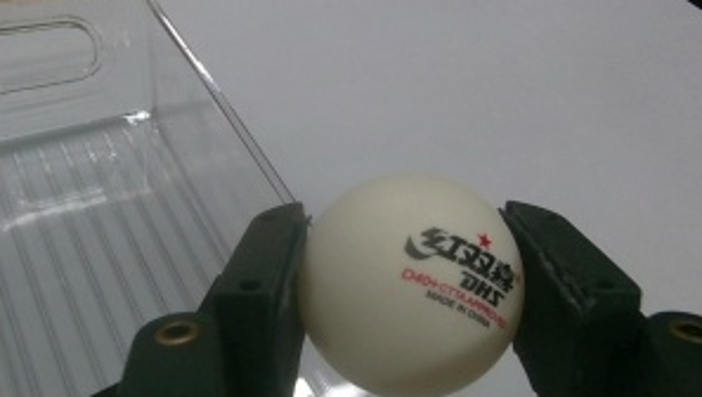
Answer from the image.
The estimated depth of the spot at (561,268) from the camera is 6.8 centimeters.
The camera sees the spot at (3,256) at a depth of 21.1 centimeters.
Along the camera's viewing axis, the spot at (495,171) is 31.0 centimeters out.
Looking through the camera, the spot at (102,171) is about 24.9 centimeters away.
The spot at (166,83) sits 23.6 centimeters from the camera.
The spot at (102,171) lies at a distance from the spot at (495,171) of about 21.6 centimeters.
